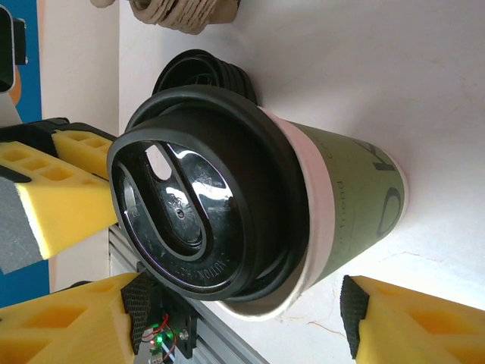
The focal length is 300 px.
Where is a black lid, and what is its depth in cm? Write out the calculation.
Position in the image: (217, 229)
Endpoints: (191, 86), (226, 299)
Size in pixels = sqrt((226 - 191)^2 + (299 - 86)^2) = 216 px
True size: about 7.3 cm
Depth = focal length * true size / size in pixels = 300 * 7.3 / 216 = 10.1 cm
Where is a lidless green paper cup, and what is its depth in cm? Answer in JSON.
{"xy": [356, 183], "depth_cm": 11.8}
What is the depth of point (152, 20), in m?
0.243
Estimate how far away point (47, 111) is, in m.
0.592
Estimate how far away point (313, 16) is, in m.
0.218
